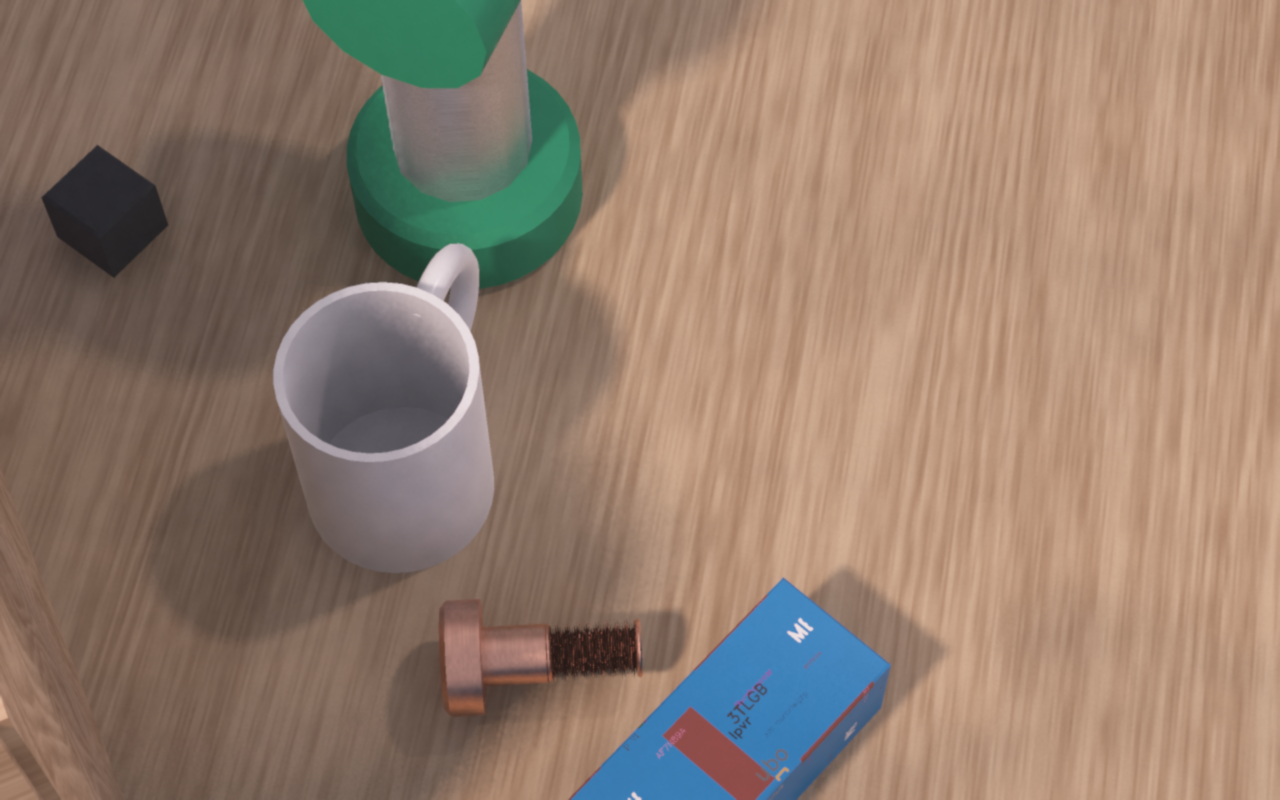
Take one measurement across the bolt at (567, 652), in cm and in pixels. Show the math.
Actual size ≈ 6.5 cm
Edges: (440, 659), (641, 648)
Size in the image = √((641 - 440)² + (659 - 648)²) = 201 px
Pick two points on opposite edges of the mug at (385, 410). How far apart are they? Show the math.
Actual size ≈ 6.4 cm
Edges: (282, 418), (484, 404)
Size in the image = √((484 - 282)² + (418 - 404)²) = 202 px
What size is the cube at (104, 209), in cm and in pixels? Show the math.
Actual size ≈ 3.8 cm
Edges: (68, 173), (144, 248)
Size in the image = √((144 - 68)² + (248 - 173)²) = 107 px
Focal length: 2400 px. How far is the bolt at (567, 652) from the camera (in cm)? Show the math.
Depth = focal length · actual size / size in the image = 2400 · 6.5 / 201 = 77.6 cm
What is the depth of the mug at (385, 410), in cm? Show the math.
Depth = focal length · actual size / size in the image = 2400 · 6.4 / 202 = 76.0 cm
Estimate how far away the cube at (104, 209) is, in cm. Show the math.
Depth = focal length · actual size / size in the image = 2400 · 3.8 / 107 = 85.2 cm
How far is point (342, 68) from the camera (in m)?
0.92
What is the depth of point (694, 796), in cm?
74.2
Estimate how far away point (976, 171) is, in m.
0.90
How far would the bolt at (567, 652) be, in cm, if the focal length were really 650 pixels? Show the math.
Depth = focal length · actual size / size in the image = 650 · 6.5 / 201 = 21.0 cm
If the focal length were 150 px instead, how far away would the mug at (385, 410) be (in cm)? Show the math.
Depth = focal length · actual size / size in the image = 150 · 6.4 / 202 = 4.8 cm
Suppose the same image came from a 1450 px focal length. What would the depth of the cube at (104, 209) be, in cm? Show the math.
Depth = focal length · actual size / size in the image = 1450 · 3.8 / 107 = 51.5 cm
